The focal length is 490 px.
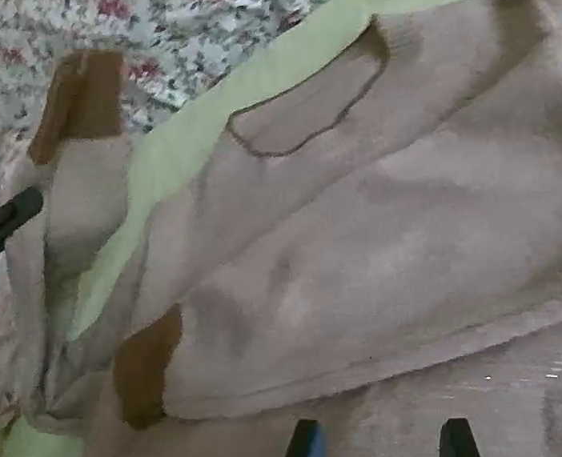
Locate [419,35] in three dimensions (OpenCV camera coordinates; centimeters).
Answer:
(8.4, -12.9, 29.6)

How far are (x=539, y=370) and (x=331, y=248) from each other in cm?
12.2

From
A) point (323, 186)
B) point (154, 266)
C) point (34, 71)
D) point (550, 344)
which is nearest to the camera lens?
point (550, 344)

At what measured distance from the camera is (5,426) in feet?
1.858

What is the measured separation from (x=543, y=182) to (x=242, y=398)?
16.8 cm

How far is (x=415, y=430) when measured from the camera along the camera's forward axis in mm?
159

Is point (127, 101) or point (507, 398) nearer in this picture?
point (507, 398)

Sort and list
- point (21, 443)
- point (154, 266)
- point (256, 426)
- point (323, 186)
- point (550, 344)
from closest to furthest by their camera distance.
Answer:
point (550, 344) → point (256, 426) → point (323, 186) → point (154, 266) → point (21, 443)

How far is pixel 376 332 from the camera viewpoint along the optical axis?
19.8 cm

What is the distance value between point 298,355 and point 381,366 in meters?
0.043

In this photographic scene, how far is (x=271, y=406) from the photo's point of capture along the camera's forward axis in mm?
214

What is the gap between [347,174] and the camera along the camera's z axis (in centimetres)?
29.2

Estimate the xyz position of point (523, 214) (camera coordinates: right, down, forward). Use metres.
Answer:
(0.098, -0.008, 0.185)

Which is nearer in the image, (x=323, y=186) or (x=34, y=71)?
(x=323, y=186)

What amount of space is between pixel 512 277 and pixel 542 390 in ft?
0.151

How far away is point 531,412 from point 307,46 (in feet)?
1.227

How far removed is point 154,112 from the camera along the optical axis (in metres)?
0.634

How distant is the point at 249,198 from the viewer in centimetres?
35.6

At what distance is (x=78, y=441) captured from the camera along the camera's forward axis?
385 millimetres

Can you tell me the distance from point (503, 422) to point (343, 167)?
0.191 metres

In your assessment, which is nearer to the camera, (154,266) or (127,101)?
(154,266)

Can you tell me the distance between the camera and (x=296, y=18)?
19.17 inches

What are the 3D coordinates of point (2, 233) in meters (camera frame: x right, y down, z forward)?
(-0.176, -0.004, 0.273)
